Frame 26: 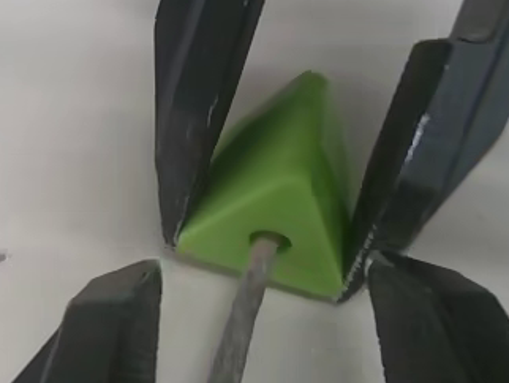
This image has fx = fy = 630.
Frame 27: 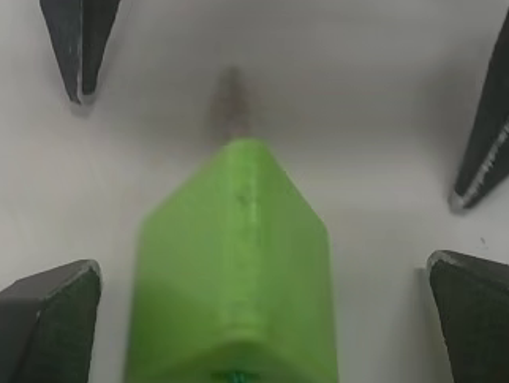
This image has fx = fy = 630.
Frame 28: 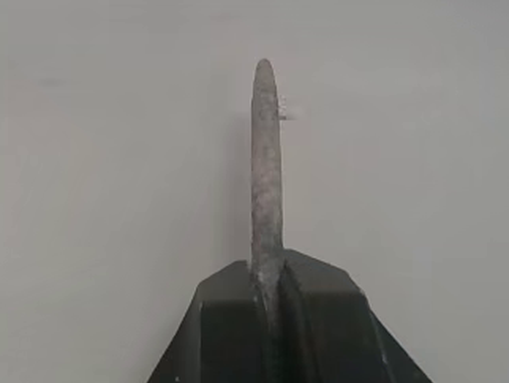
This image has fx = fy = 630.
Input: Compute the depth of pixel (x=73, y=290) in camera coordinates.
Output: 4.1 inches
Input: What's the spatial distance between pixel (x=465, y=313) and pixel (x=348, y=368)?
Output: 1.9 inches
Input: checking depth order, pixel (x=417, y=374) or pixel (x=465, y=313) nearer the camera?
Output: pixel (x=417, y=374)
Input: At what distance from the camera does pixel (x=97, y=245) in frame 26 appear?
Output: 4.8 inches
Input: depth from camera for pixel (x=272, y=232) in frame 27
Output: 3.2 inches
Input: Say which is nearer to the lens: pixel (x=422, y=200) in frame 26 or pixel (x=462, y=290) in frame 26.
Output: pixel (x=462, y=290) in frame 26
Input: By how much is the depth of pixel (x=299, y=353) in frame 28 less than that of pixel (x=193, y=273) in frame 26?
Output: 2.0 inches
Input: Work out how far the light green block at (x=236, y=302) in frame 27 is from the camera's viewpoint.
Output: 3.0 inches
